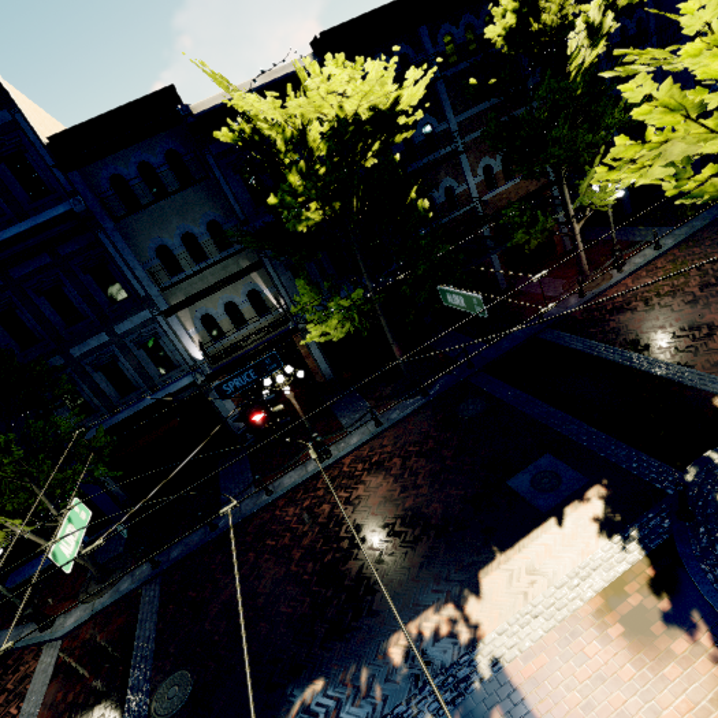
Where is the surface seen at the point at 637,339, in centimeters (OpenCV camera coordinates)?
(862, -59, 1328)

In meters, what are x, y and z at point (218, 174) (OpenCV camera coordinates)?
(-4.83, -6.35, 15.26)

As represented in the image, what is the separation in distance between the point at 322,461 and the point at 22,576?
12609mm

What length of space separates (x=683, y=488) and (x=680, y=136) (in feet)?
25.9

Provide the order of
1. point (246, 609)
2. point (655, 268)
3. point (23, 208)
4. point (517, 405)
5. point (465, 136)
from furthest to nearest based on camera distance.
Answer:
point (465, 136), point (655, 268), point (23, 208), point (517, 405), point (246, 609)

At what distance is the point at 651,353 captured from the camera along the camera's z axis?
1248 cm

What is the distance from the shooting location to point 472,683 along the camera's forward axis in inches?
292

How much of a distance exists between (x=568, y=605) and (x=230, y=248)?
14.9 meters

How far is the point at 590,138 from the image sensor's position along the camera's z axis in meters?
13.3

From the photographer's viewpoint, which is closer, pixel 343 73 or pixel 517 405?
pixel 343 73

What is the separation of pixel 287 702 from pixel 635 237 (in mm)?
21091

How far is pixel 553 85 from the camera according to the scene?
1253 centimetres

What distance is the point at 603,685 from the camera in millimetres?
6593

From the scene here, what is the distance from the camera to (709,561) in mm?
7353

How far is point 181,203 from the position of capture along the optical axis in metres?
15.5

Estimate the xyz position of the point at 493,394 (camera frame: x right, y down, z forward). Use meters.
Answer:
(4.37, 1.16, 14.11)

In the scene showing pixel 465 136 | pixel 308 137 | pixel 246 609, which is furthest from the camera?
pixel 465 136

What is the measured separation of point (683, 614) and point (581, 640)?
164 cm

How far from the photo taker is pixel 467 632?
8.16 m

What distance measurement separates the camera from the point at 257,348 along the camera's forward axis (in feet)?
56.3

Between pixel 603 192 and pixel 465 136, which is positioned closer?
pixel 603 192

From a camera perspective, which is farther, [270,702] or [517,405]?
[517,405]

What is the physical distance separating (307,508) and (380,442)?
10.3 ft
